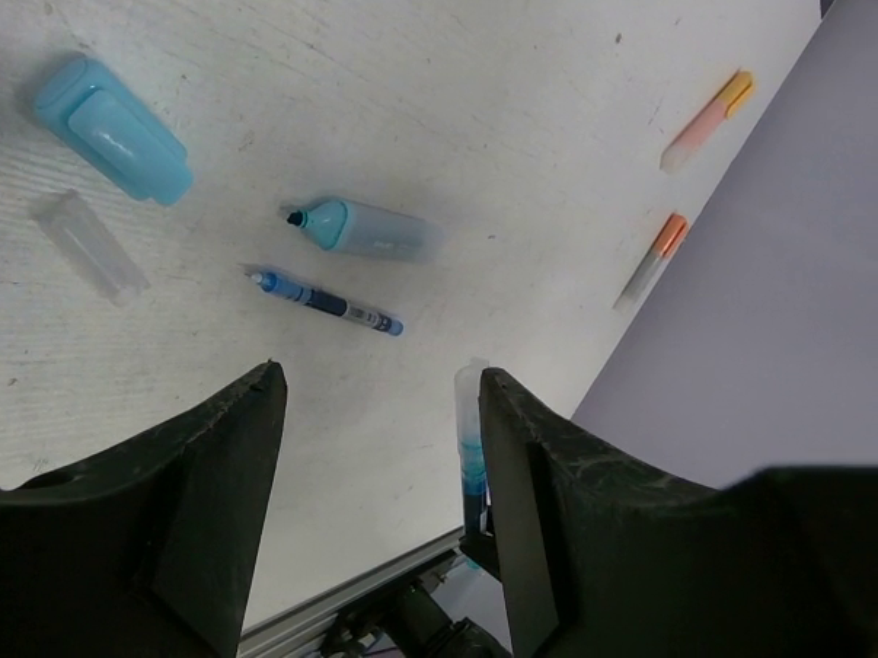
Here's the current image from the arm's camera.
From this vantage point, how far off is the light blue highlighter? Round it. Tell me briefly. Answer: 15 centimetres.
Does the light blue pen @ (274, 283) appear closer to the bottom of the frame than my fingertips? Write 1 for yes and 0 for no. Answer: 0.
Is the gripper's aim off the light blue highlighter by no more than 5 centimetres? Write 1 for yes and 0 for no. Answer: 0
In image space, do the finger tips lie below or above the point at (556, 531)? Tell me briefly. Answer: In the image, the finger tips are above the point at (556, 531).
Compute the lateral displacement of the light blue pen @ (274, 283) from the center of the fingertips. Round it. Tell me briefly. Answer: From here, 5 centimetres to the left.
